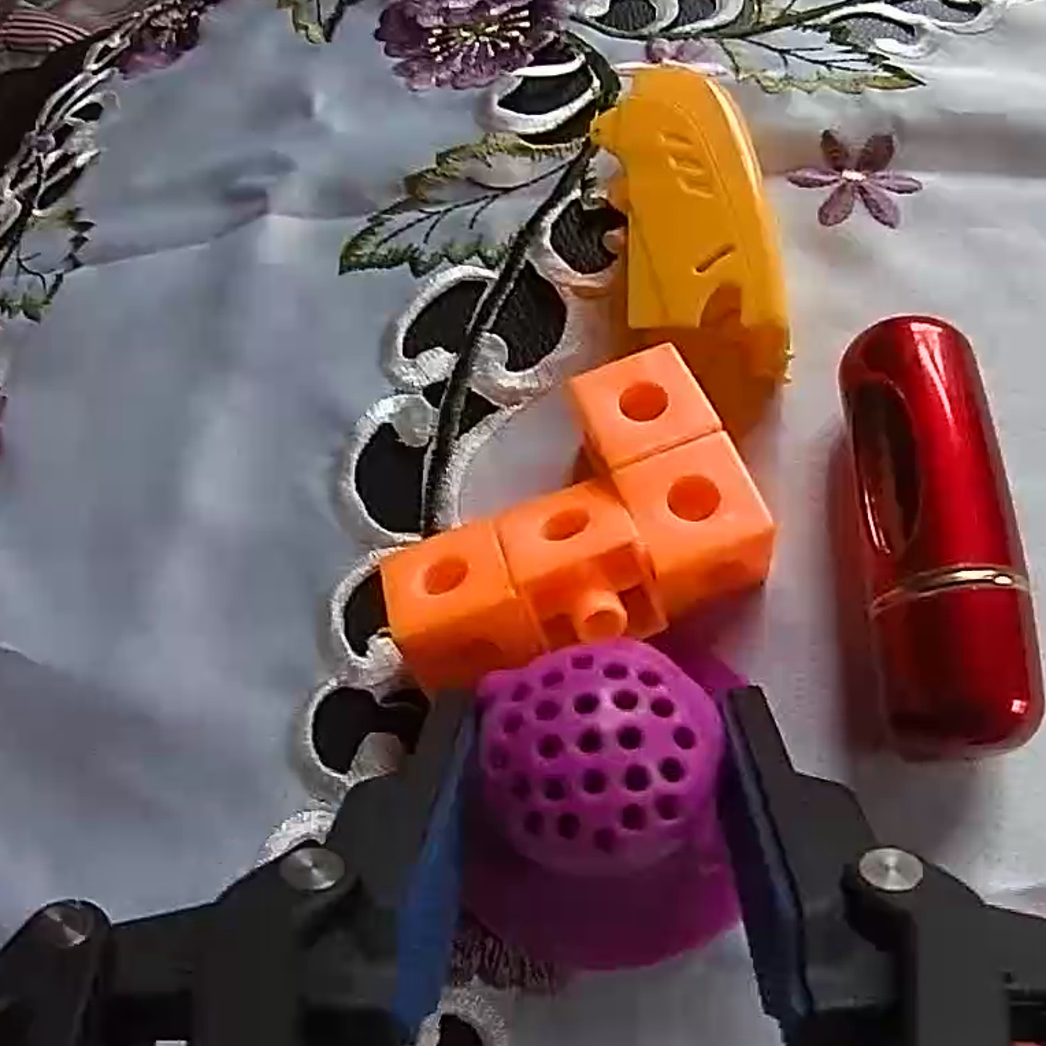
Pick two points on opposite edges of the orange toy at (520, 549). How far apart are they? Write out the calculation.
Actual span ~ 6.0 cm
Endpoints: (387, 612), (736, 448)
Span in pixels = sqrt((736 - 387)**2 + (612 - 448)**2) = 386 px
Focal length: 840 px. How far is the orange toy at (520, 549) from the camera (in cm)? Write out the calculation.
Distance from the camera = focal length * actual span / span in pixels = 840 * 6.0 / 386 = 13.1 cm
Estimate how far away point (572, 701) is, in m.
0.106
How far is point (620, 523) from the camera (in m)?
0.126
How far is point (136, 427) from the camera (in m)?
0.173
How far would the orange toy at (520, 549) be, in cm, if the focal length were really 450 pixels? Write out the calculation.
Distance from the camera = focal length * actual span / span in pixels = 450 * 6.0 / 386 = 7.0 cm
